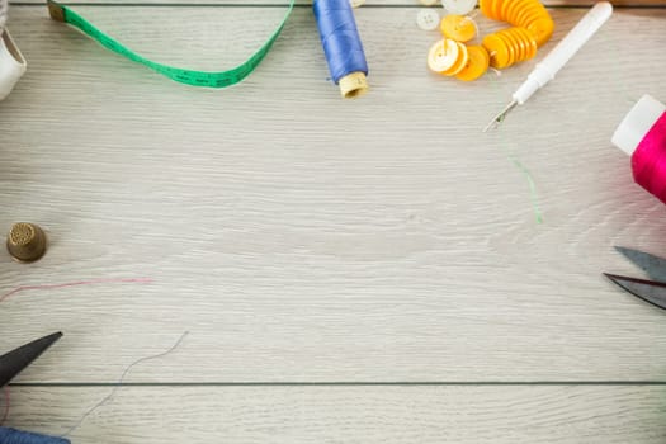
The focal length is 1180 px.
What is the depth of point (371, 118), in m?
0.571
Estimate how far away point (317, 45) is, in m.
0.581
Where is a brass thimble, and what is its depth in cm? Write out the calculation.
Pixel: (26, 242)
Edge pixels: (14, 223), (37, 259)
Apparent size = sqrt((37 - 14)^2 + (259 - 223)^2) = 43 px
Physical size ≈ 1.9 cm
Depth = focal length * physical size / apparent size = 1180 * 1.9 / 43 = 52.1 cm
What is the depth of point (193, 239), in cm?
54.9
